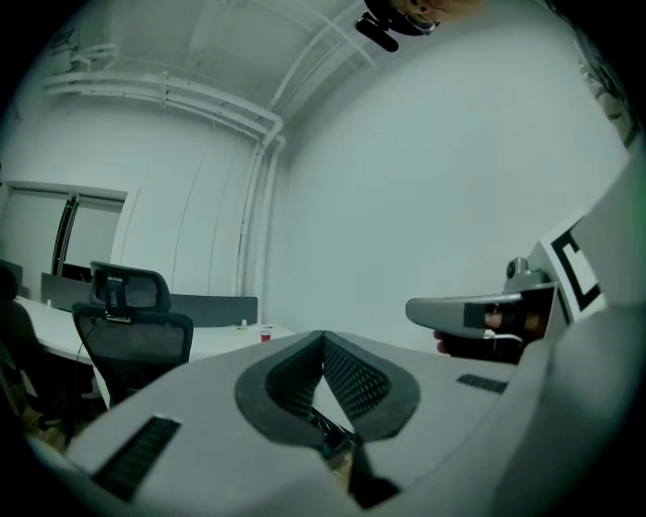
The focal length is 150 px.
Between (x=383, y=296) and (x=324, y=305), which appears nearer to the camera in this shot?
(x=383, y=296)

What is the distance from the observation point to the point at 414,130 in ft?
2.13

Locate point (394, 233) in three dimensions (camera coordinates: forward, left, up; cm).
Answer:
(72.5, -36.0, 12.4)

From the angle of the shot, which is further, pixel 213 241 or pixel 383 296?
pixel 213 241

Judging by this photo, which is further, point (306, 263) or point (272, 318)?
point (272, 318)

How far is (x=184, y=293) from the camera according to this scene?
96.1 cm

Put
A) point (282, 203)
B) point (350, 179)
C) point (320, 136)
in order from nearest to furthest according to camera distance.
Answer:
point (350, 179)
point (320, 136)
point (282, 203)

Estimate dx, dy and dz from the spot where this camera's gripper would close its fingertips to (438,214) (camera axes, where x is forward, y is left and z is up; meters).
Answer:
(0.459, -0.505, 0.248)

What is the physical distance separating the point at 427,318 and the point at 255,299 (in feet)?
4.42

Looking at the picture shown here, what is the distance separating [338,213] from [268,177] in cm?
106.7

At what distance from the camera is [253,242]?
4.642 ft

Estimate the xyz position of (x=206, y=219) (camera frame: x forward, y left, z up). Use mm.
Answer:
(1134, 1036, 343)

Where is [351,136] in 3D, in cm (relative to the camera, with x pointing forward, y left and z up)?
(101.8, -22.8, 97.4)

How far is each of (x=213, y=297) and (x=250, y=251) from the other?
0.54 m

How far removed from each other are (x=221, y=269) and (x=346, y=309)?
1.10 meters

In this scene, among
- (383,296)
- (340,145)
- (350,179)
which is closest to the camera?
(383,296)

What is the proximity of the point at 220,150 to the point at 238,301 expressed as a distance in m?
1.53

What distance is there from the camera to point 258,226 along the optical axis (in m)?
1.46

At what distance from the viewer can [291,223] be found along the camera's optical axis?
150.1cm

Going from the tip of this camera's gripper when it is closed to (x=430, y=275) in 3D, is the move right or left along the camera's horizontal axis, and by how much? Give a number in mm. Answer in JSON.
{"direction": "right", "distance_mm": 454}

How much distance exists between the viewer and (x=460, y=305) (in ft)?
0.30

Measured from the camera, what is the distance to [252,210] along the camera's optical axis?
1.44 metres

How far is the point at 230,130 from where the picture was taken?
4.193 ft

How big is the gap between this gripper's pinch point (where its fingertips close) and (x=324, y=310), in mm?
965

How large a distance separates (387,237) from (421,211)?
213 mm

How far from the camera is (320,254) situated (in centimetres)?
112.1

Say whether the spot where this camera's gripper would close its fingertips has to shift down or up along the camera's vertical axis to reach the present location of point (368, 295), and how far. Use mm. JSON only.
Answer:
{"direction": "down", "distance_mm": 148}
